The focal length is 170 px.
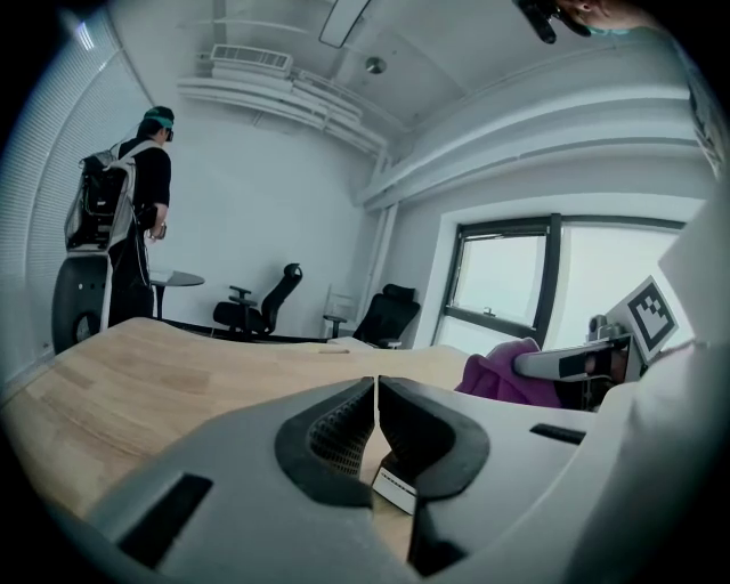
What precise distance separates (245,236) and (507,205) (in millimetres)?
2454

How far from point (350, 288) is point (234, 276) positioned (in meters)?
1.403

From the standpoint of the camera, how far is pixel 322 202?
1.956 m

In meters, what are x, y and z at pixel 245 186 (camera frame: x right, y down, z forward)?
(-1.400, -1.189, 1.496)

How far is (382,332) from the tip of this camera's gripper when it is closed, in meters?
1.435

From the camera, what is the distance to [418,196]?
170.1 cm

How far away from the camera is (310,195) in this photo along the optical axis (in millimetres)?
1876

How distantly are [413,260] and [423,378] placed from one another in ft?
4.604

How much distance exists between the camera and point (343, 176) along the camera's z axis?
2027mm

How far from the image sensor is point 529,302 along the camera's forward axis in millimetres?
1014

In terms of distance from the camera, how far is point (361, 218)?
87.70 inches

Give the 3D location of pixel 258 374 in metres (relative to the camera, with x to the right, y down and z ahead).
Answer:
(-0.251, 0.182, 0.322)

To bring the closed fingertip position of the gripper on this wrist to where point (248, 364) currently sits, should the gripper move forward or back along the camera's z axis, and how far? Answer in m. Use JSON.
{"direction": "forward", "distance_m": 0.233}

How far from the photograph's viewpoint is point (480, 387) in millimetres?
166

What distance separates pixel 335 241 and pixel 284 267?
2.323 ft

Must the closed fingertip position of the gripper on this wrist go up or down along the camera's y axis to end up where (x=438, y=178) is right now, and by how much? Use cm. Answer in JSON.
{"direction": "up", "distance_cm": 101.4}

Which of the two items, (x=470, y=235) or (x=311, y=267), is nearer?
(x=470, y=235)

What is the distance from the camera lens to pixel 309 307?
2.061 metres

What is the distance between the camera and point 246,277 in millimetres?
1657

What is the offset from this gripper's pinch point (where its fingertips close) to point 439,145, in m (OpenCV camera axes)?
(0.456, -1.057, 0.806)

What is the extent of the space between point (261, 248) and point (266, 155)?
1.136 metres

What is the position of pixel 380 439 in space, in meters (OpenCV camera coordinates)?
(0.015, 0.243, 0.234)

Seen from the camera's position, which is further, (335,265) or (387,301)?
(335,265)

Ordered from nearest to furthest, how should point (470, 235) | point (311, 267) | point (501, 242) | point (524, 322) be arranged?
point (524, 322), point (501, 242), point (470, 235), point (311, 267)

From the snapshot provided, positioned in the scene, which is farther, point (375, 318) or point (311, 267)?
point (311, 267)

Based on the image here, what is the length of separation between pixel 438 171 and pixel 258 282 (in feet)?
6.805

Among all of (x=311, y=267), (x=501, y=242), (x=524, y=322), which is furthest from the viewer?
(x=311, y=267)
